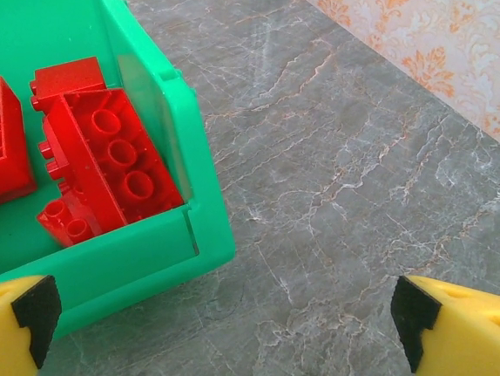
The gripper tips — how far from the green bin at (10,29)? A rough figure will do. Don't use digits.

Twenty centimetres.

